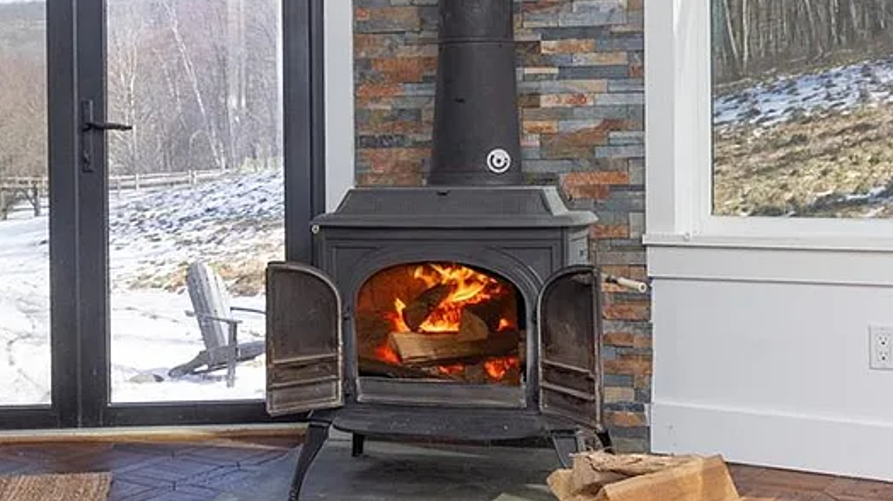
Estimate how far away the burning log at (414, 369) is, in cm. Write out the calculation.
Opposite edges: (358, 366), (458, 372)
Actual size ~ 25.5 cm
Size in the image = sqrt((458 - 358)**2 + (372 - 366)**2) = 100 px
Focal length ~ 1320 px
Depth = focal length * actual size / size in the image = 1320 * 25.5 / 100 = 336.6 cm
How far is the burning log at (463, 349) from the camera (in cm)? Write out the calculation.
Opposite edges: (394, 349), (519, 346)
Actual size ~ 31.8 cm
Size in the image = sqrt((519 - 394)**2 + (349 - 346)**2) = 125 px
Depth = focal length * actual size / size in the image = 1320 * 31.8 / 125 = 335.8 cm
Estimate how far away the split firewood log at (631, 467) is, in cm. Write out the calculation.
Opposite edges: (572, 459), (699, 459)
Actual size ~ 27.3 cm
Size in the image = 699 - 572 = 127 px
Depth = focal length * actual size / size in the image = 1320 * 27.3 / 127 = 283.7 cm
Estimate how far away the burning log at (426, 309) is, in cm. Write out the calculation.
Opposite edges: (450, 283), (407, 329)
Actual size ~ 16.3 cm
Size in the image = sqrt((450 - 407)**2 + (329 - 283)**2) = 63 px
Depth = focal length * actual size / size in the image = 1320 * 16.3 / 63 = 341.5 cm
